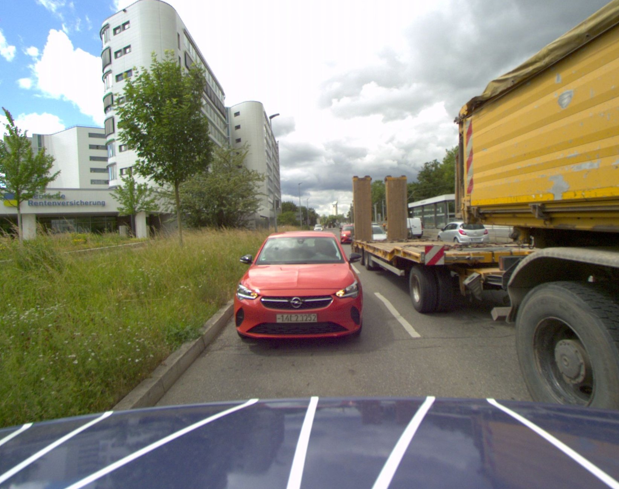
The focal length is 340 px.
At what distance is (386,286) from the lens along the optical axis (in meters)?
9.00

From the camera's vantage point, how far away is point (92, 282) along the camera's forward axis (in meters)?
5.87

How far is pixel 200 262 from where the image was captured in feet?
26.1

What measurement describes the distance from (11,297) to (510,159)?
719 cm

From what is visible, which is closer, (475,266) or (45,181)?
(475,266)

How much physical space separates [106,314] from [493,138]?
5333 millimetres

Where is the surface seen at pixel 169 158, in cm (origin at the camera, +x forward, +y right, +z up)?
(1054, -430, 266)

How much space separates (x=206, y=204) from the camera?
1925cm

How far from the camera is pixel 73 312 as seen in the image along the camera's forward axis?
5338 millimetres

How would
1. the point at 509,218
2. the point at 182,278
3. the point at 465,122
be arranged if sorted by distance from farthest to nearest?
1. the point at 182,278
2. the point at 465,122
3. the point at 509,218

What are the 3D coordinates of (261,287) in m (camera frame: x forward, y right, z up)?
(4.57, -0.62, -0.56)

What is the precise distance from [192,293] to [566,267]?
582cm

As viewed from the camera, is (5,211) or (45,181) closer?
(45,181)

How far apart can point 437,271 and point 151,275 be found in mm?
5549

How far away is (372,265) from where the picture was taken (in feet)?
32.5

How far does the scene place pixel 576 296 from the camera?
241 cm

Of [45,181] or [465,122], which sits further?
[45,181]

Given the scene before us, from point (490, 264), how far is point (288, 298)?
3.18 metres

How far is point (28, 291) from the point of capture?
5601mm

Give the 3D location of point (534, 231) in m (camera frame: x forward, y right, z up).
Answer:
(2.39, 1.59, 0.10)

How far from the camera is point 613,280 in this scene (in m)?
2.04

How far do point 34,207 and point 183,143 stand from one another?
31.8 metres

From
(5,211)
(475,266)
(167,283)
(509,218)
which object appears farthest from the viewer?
(5,211)
